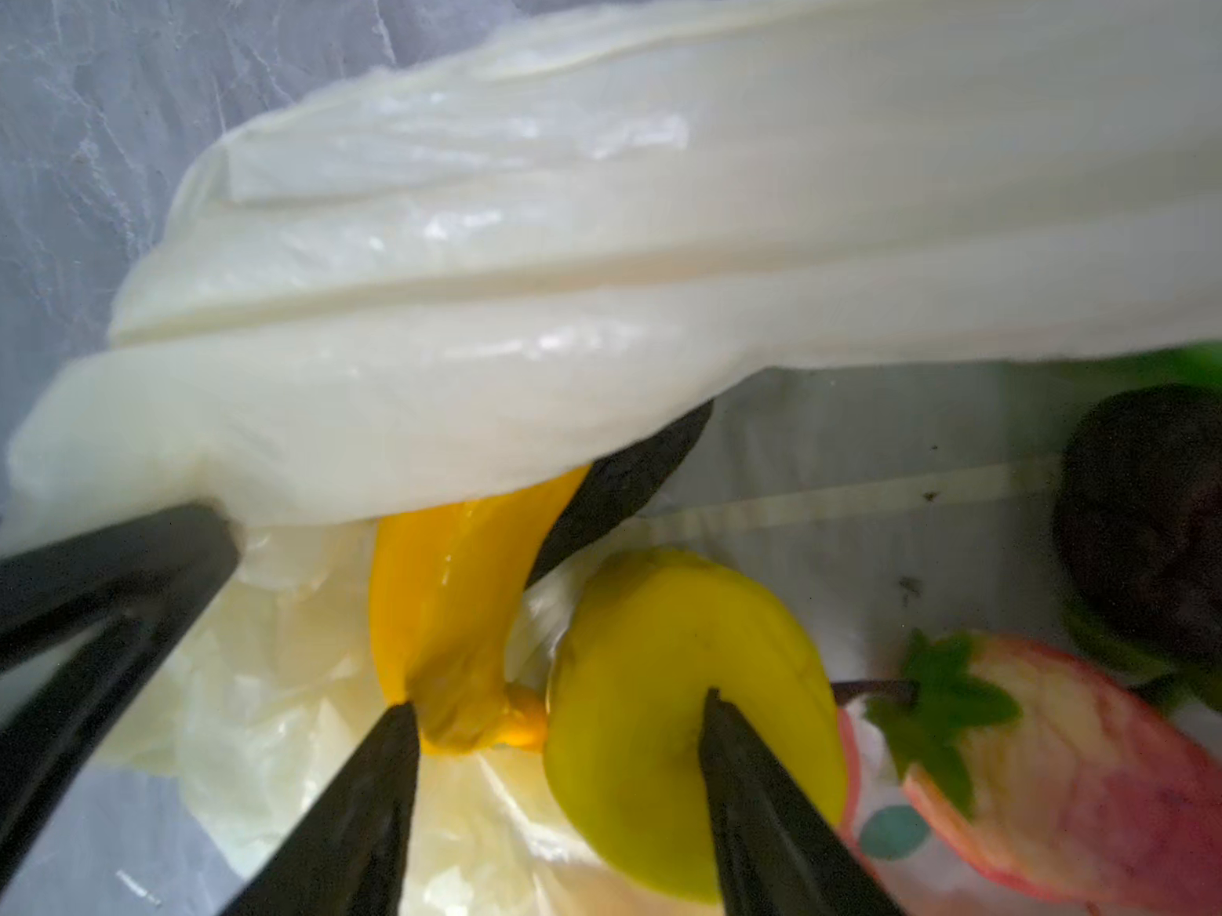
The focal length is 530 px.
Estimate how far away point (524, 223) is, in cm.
6.6
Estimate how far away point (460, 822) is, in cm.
12.0
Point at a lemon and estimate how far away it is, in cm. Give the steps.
Position in the image: (675, 630)
Opposite edges: (555, 798), (808, 636)
Size in pixels = sqrt((808 - 555)**2 + (798 - 636)**2) = 300 px
Actual size ~ 5.5 cm
Distance from the camera = focal length * actual size / size in pixels = 530 * 5.5 / 300 = 9.7 cm
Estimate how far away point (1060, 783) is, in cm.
10.0
